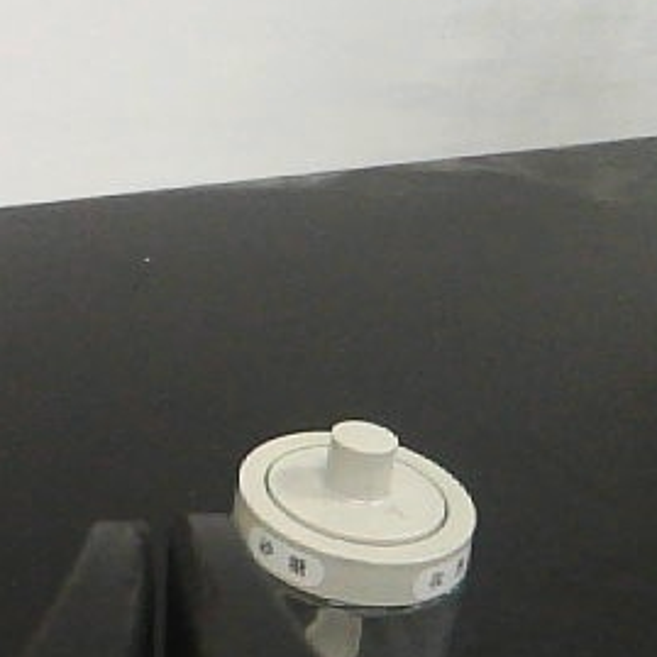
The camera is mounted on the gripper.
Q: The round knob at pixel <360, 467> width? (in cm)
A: 2.0 cm
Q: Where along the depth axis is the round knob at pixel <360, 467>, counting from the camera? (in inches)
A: 15.2 in
